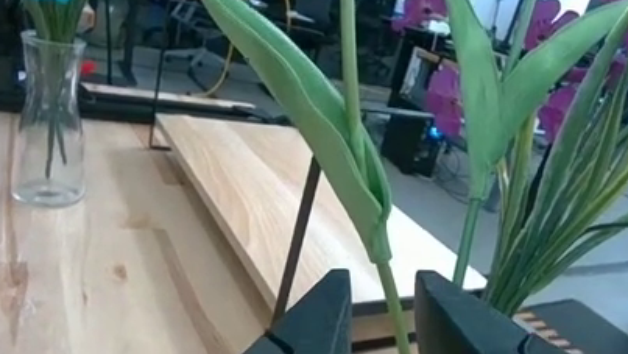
Tell me the distance from the camera to the spot at pixel x=281, y=298. I need it in inches. Tell me briefly.
Looks like 12.5 in.
Compare the spot at pixel x=159, y=323 with the spot at pixel x=164, y=183: which one is closer to the camera? Tell me briefly.
The spot at pixel x=159, y=323 sits closer.
Tell me the distance between the spot at pixel x=547, y=211 and the spot at pixel x=159, y=323. I need it in inches. Tell me briefly.
I get 10.6 in.
What's the distance from my viewpoint to the spot at pixel x=298, y=141, in inches? Tell me briefly.
That's 26.8 in.
Is it the spot at pixel x=547, y=211 or the spot at pixel x=41, y=203 that's closer to the camera? Tell me briefly.
The spot at pixel x=547, y=211 is closer.
Is the gap between the camera and the spot at pixel x=296, y=295 smaller than 30 in?
yes
Estimate the distance that separates the spot at pixel x=41, y=203 and the spot at pixel x=281, y=298. I need it in inches. Tell me briefly.
roughly 10.0 in
